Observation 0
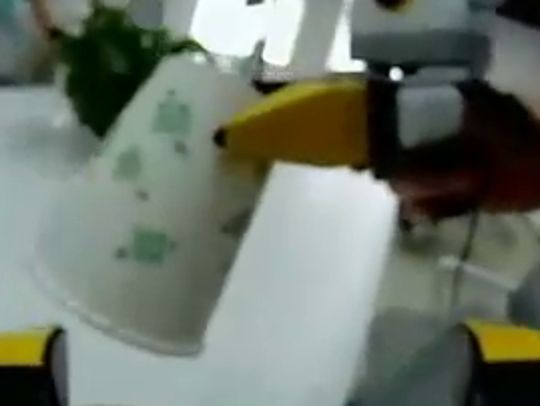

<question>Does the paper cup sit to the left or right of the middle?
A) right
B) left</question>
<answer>B) left</answer>
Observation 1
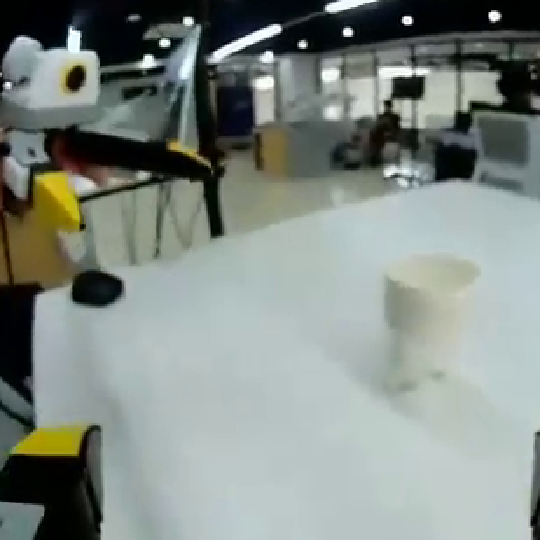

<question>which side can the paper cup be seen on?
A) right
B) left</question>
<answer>A) right</answer>
